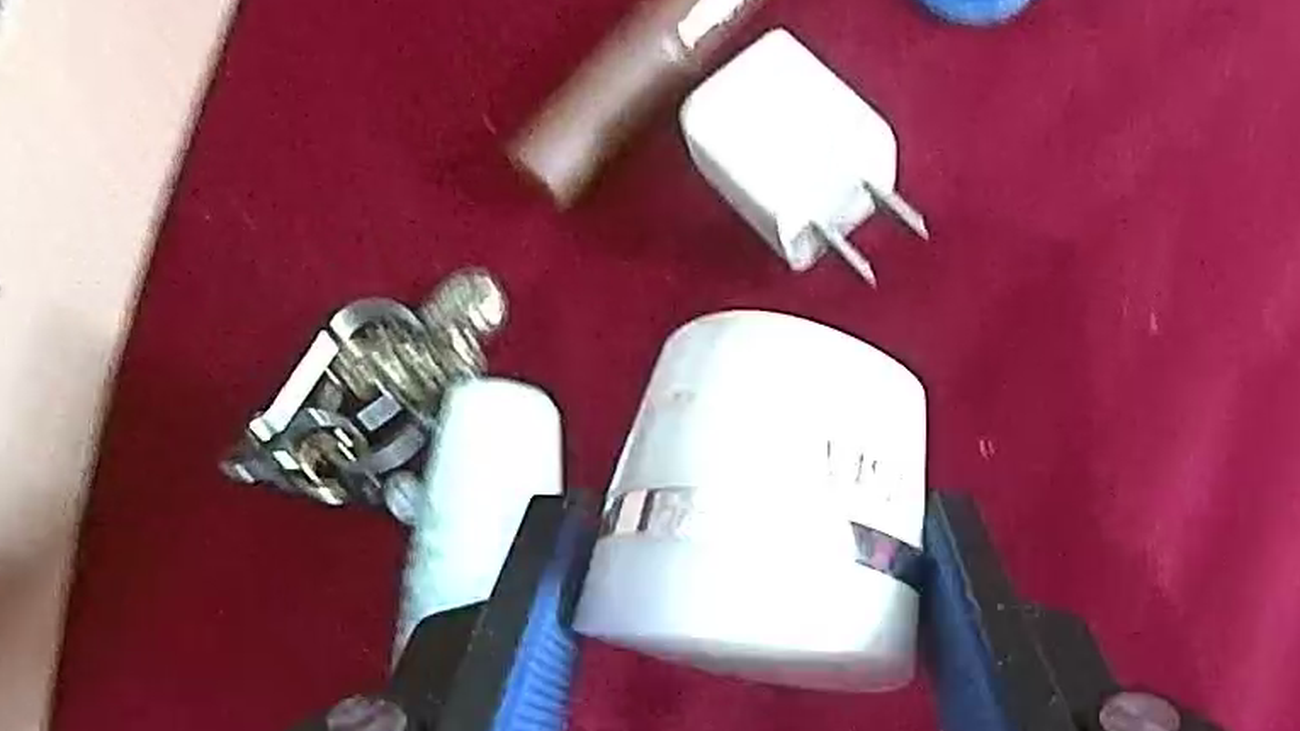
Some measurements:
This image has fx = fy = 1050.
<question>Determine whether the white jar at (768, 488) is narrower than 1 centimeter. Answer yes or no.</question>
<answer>no</answer>
